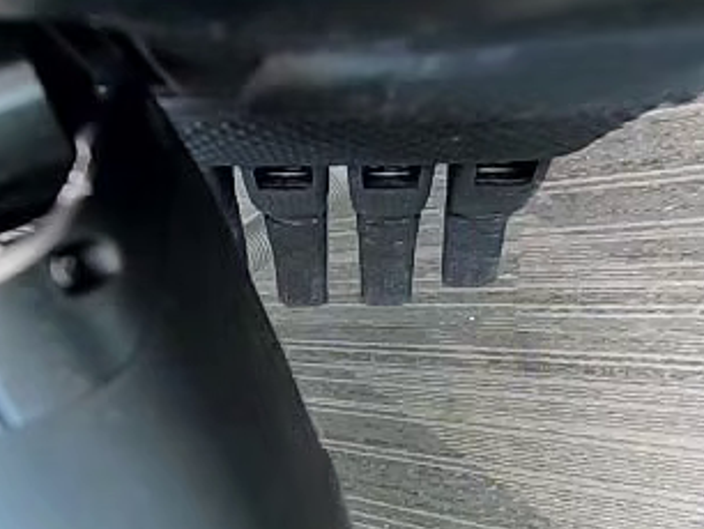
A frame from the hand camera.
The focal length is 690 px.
Which of the surface at (327, 520) or the surface at (597, 373) is the shorter distance from the camera?
=> Should be the surface at (327, 520).
From where this photo was taken, how far away is the surface at (663, 511)?
=> The depth is 584 millimeters.
I need the depth offset of the surface at (640, 468) relative to the surface at (42, 516), please.
=> My estimate is 551 millimeters.
Tell me the distance from the viewpoint to the surface at (661, 435).
=> Depth: 595 millimeters.
what is distance of the surface at (187, 346) to the camera
=> Somewhere near 52 millimeters.
What's the as-the-crow-flies distance from the surface at (661, 435) to the surface at (327, 520)?
=> About 609 millimeters apart.
What is the true 3D distance from the surface at (663, 511) to the surface at (187, 346)?
=> I get 638 millimeters.
